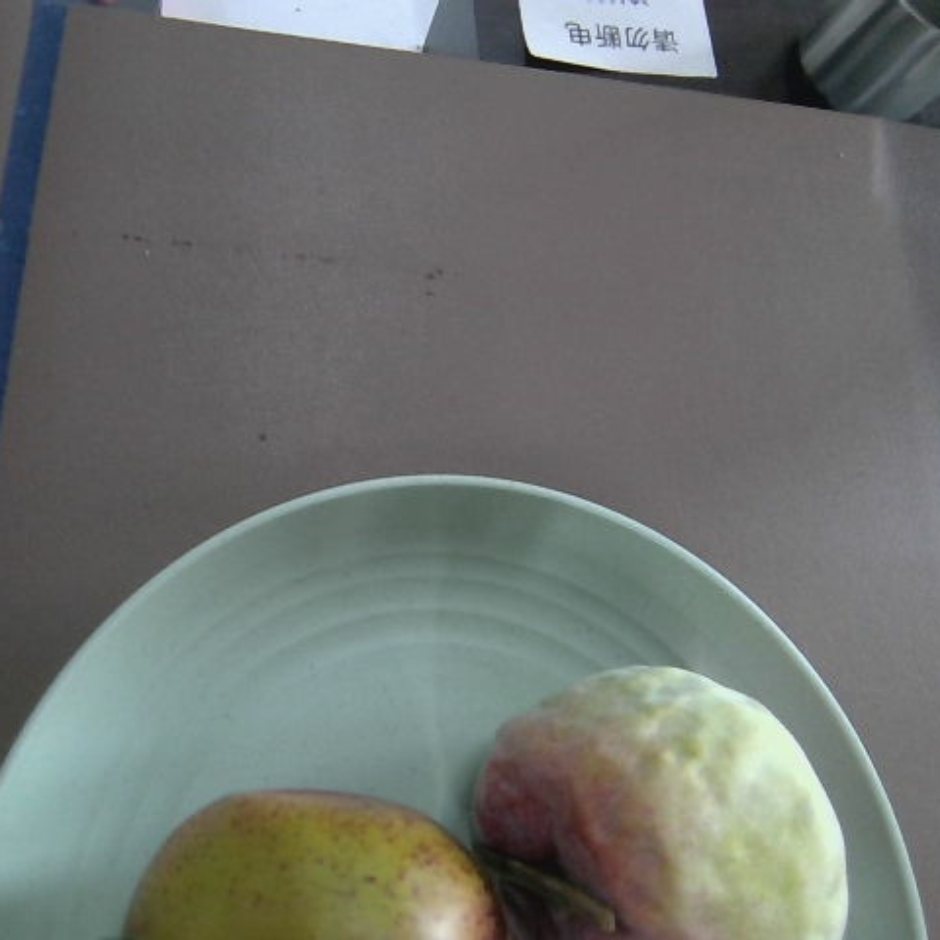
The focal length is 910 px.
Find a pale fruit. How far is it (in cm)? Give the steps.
Location: (655, 784)
Endpoints: (476, 802), (829, 802)
Size in pixels = 829 - 476 = 353 px
True size ~ 7.3 cm
Depth = focal length * true size / size in pixels = 910 * 7.3 / 353 = 18.8 cm
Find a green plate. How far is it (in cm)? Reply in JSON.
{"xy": [349, 641], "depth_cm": 23.7}
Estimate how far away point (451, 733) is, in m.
0.238
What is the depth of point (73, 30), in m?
0.283
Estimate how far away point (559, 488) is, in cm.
26.7
